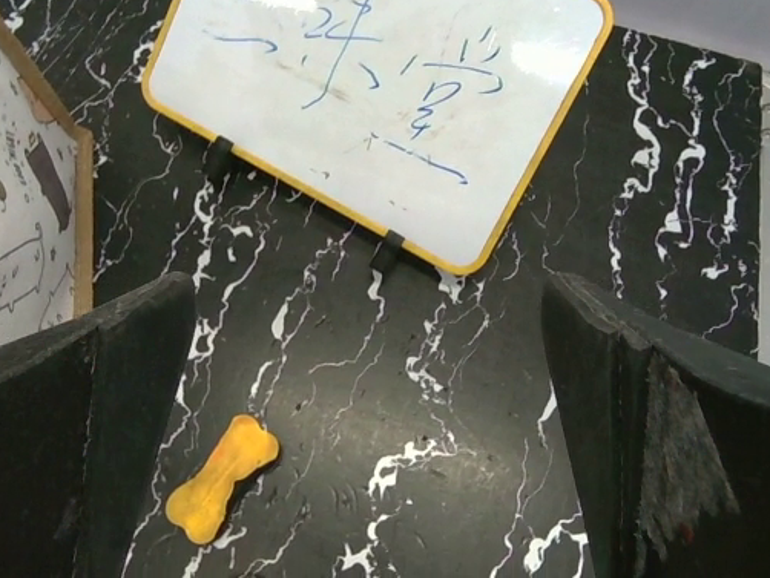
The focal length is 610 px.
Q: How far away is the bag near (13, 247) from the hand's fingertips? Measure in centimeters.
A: 26.7 centimeters
